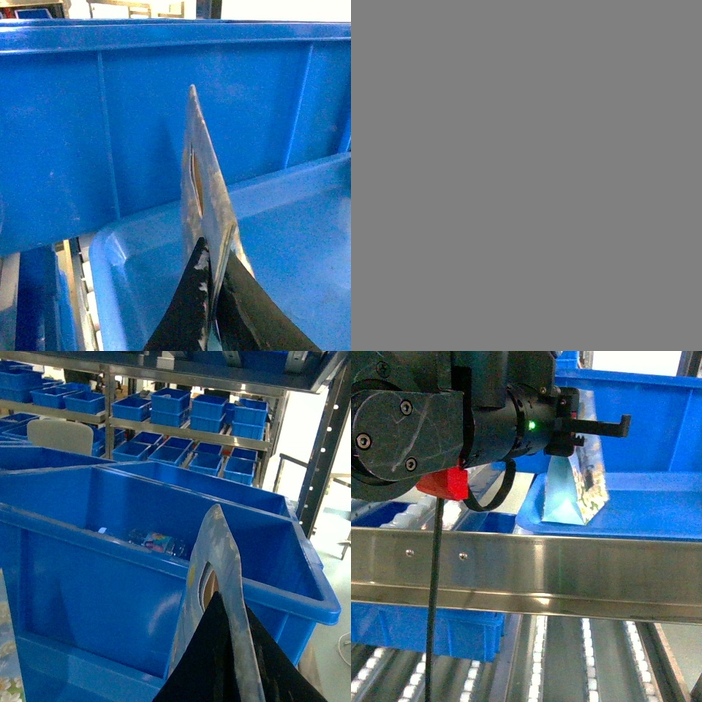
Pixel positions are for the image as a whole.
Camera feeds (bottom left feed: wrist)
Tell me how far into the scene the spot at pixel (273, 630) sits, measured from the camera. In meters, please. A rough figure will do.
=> About 0.28 meters
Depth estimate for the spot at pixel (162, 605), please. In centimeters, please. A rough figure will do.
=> About 31 centimeters
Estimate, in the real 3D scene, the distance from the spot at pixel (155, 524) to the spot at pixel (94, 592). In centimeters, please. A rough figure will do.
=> About 35 centimeters
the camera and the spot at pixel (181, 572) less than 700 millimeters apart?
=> Yes
